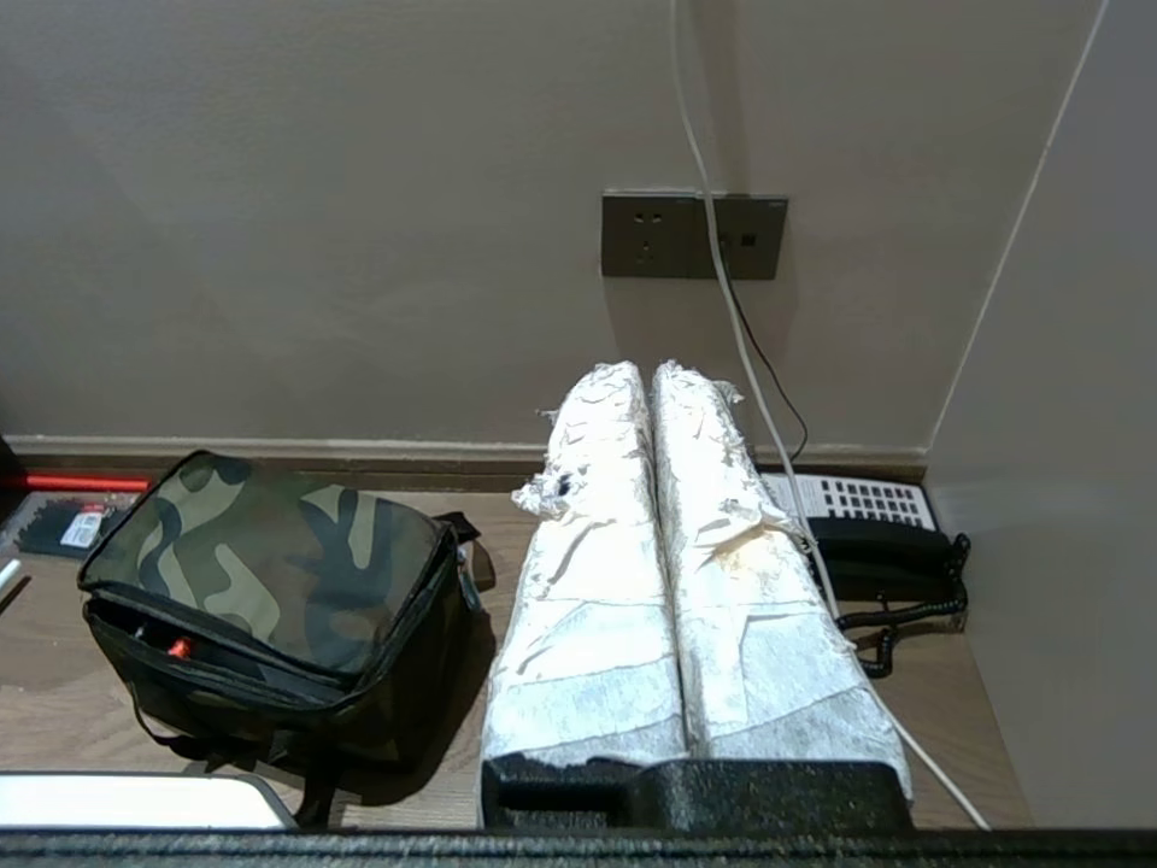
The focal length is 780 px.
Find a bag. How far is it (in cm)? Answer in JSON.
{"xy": [283, 613], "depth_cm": 68.5}
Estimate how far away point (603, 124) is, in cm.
69.7
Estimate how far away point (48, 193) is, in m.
0.760
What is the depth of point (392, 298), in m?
0.831
